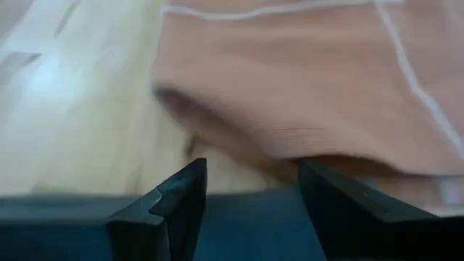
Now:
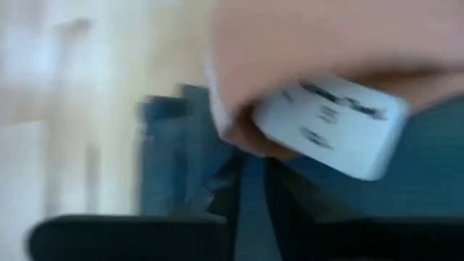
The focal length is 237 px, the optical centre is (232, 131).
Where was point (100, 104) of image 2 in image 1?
[12, 130]
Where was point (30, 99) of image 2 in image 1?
out of view
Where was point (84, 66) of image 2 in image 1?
[19, 92]
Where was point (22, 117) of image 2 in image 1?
out of view
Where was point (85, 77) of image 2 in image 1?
[14, 102]
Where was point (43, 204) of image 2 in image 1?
out of view
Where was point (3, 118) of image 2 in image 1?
out of view
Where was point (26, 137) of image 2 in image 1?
out of view
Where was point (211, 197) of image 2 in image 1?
on the gripper
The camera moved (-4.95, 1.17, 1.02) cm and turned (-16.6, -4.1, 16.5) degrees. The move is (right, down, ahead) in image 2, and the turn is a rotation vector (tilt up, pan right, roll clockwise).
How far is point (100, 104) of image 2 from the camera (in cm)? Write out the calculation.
Match in image 1: (12, 130)
Lens distortion: small
With the camera's turn undone = (12, 130) rotated by (16.6, 4.1, -16.5) degrees = (39, 121)
Disparity in x = 39 - 100 = -61 px
Pixels from centre = 39 - 232 = -193 px
Depth = (focal length * move right - pixels from centre * move ahead) / disparity = (237 * (-4.95) - (-193) * 1.02) / (-61) = (-1173.15 - (-196.86)) / (-61) = -976.29 / (-61) = 16.0 cm
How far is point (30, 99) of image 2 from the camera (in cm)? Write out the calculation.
Match in image 1: out of view, so can't triangulate
Depth ~ 17.0 cm
